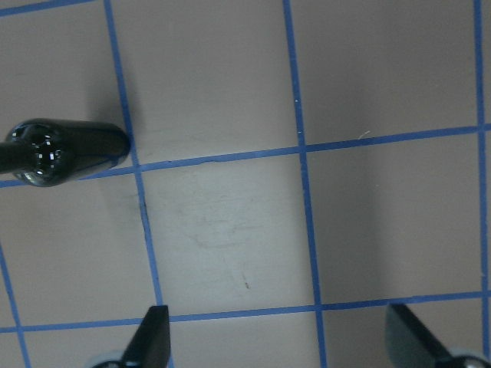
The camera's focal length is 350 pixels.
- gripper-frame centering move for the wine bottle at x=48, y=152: left by 8.4 inches and up by 2.7 inches
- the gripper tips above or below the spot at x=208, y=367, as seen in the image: above
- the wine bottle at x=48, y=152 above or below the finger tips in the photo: above
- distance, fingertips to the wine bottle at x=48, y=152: 11.9 inches
